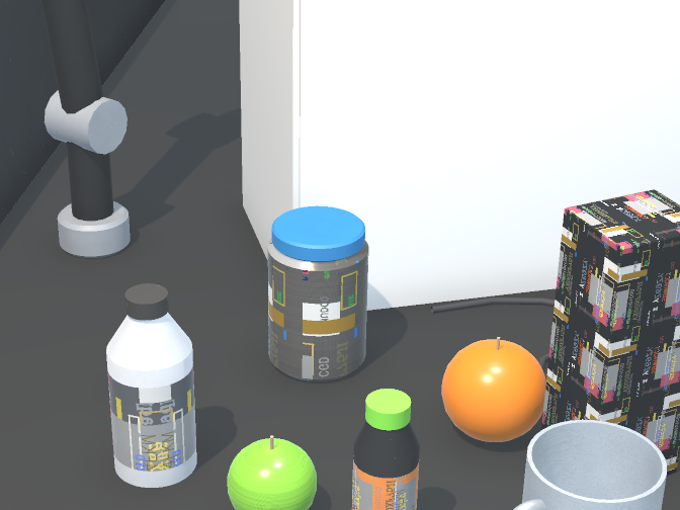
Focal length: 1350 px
Of the spot at pixel (198,39) and the jar at (318,292), is the latter farther from the camera?
No

I want the one farther from the camera, the spot at pixel (86,233) or the spot at pixel (471,434). Reply in plain English.
The spot at pixel (86,233), I'd say.

Give the 3D distance separating the box at (628,316) and the jar at (318,292). [cm] Reply in plain English.
About 26.6 centimetres, straight-line.

Of the spot at pixel (440,30) and the spot at pixel (150,394), which is a longer way from the camera? Reply in plain English.
The spot at pixel (440,30) is further.

What's the depth of the box at (628,316) in this frame, in cm? Reply in plain English.
The box at (628,316) sits about 92.0 centimetres away.

What depth does the camera see the spot at pixel (311,325) at, in cm? Reply in plain English.
Its depth is about 109.1 centimetres.

Is the spot at pixel (519,480) less than 190 centimetres from the camera?
Yes

